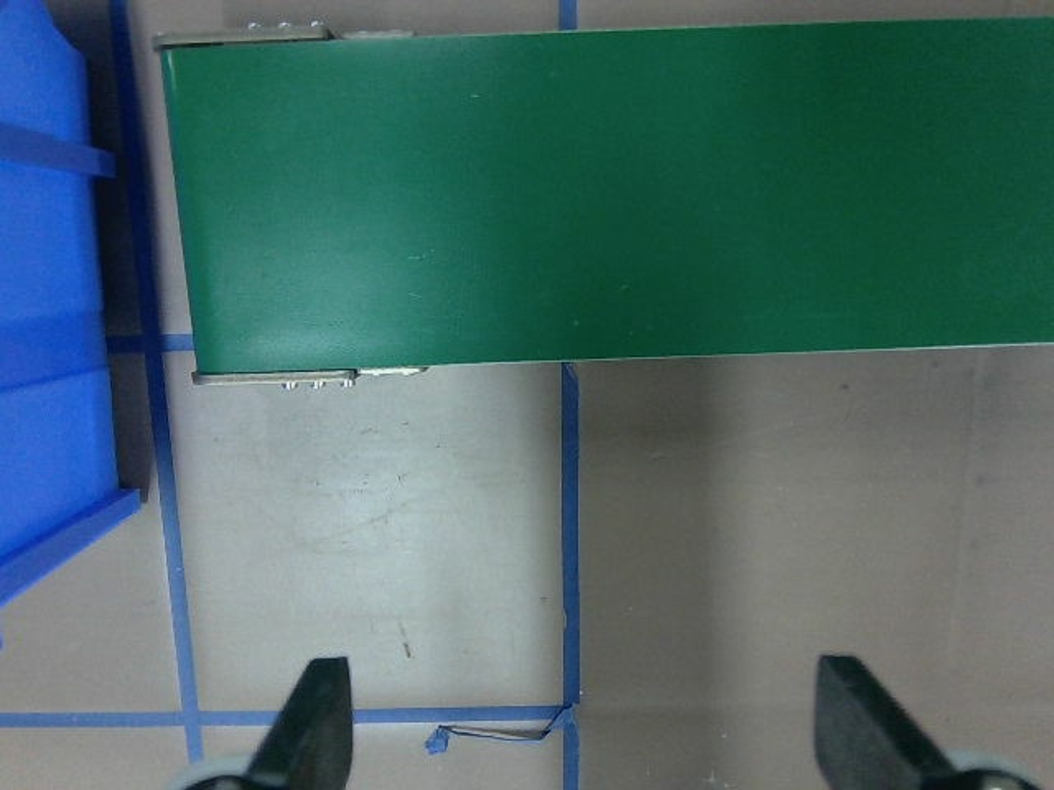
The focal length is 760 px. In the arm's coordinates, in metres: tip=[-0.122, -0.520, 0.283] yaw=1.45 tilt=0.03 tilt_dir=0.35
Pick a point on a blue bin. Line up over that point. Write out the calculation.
Blue bin: at (63, 501)
Going straight down, the gripper lands at: (550, 428)
Offset right in the picture ~ -0.252 m
Offset up in the picture ~ -0.022 m
Picture right, in the arm's axes = (cos(yaw), sin(yaw)) = (cos(1.45), sin(1.45)) = (0.121, 0.993)
Picture up, in the arm's axes = (-sin(yaw), cos(yaw)) = (-0.993, 0.121)
Move = offset right * picture right + offset up * picture up = -0.252 * (0.121, 0.993) + (-0.022) * (-0.993, 0.121) = (-0.009, -0.253) m
Target = tip + move = (-0.122, -0.520) + (-0.009, -0.253) = (-0.131, -0.773) m
Length of the move = sqrt((-0.009)**2 + (-0.253)**2) = 0.253 m
Lined up before moving (within 0.02 m)? 0.253 >= 0.02, so no
